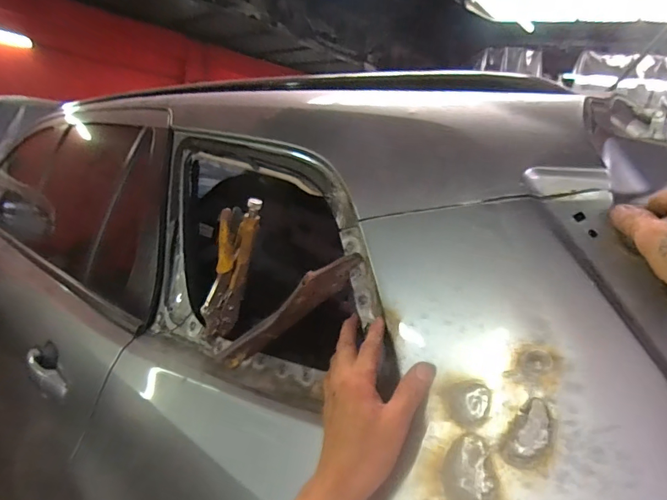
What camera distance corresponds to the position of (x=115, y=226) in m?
0.98

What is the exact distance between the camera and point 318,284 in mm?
474

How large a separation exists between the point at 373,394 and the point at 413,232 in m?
0.17

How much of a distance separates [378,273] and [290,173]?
24.2cm

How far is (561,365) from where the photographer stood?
0.34 metres

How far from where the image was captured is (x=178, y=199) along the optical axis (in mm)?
769

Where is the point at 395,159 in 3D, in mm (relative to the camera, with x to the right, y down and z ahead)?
(74, -108, 496)

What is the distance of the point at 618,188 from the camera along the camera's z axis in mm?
479

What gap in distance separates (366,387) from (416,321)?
0.269 ft

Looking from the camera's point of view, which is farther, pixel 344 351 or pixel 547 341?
pixel 344 351

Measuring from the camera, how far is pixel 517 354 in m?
0.35

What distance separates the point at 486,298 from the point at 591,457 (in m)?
0.14

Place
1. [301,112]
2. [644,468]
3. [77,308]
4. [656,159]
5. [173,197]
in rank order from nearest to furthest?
[644,468], [656,159], [301,112], [173,197], [77,308]

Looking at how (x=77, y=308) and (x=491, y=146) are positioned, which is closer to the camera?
(x=491, y=146)

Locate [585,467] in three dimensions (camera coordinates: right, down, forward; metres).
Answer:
(0.189, 0.163, 0.312)

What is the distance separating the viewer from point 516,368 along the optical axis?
13.82 inches

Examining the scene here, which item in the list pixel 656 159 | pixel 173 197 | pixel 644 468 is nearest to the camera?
pixel 644 468

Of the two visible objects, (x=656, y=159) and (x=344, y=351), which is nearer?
(x=344, y=351)

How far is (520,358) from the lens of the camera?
35.2 cm

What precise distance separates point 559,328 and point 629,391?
0.06 metres

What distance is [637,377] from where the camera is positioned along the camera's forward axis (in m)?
0.32

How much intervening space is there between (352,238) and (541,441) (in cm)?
27.9

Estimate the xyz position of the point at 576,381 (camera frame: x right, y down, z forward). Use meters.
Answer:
(0.193, 0.105, 0.332)
